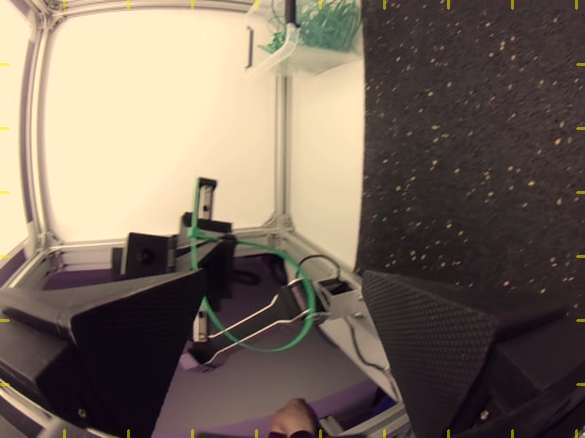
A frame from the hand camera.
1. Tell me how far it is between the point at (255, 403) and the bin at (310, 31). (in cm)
approx. 159.6 cm
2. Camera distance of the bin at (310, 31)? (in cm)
approx. 39.5 cm
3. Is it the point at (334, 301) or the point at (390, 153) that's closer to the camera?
the point at (390, 153)
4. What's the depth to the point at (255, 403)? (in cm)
approx. 125.3 cm
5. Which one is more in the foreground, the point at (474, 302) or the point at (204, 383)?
the point at (474, 302)
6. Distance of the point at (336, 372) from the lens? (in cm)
approx. 148.4 cm
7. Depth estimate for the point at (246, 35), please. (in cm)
approx. 57.6 cm
